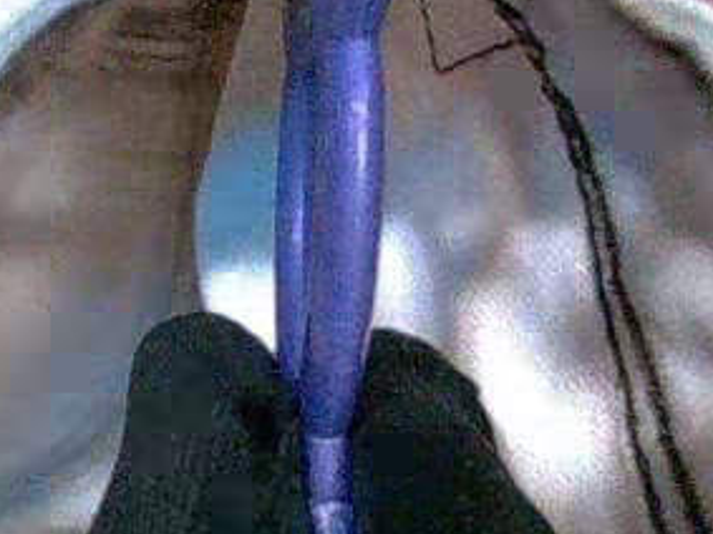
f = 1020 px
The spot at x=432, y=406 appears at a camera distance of 7.8 centimeters.
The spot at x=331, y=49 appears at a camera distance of 7.5 centimeters.
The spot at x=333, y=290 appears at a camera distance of 7.8 centimeters.
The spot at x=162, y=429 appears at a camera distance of 7.3 centimeters.
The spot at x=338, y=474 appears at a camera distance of 7.7 centimeters.
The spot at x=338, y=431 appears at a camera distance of 8.0 centimeters.
